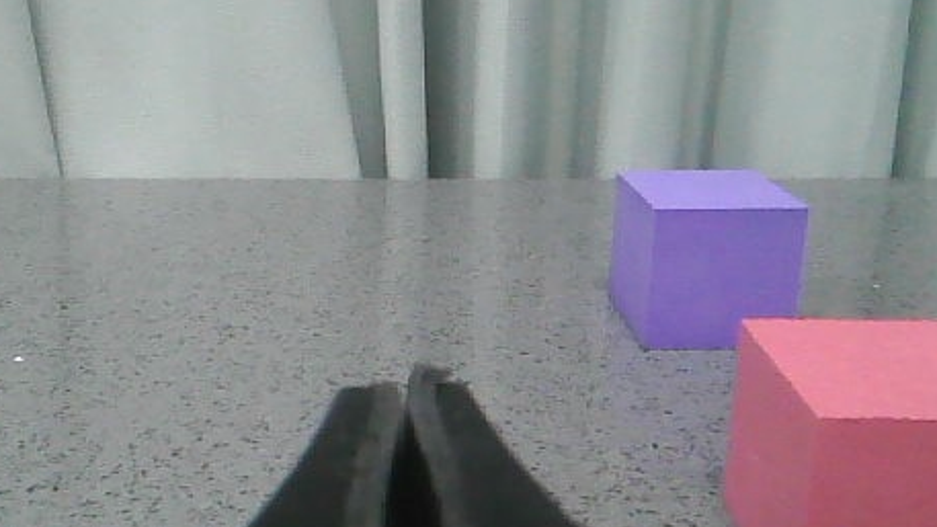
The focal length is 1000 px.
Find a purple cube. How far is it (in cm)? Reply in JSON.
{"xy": [706, 240], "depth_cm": 39.6}
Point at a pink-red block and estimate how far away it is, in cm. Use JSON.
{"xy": [892, 458], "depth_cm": 23.7}
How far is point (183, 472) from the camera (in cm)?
32.1
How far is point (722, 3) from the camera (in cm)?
68.6
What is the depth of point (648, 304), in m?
0.41
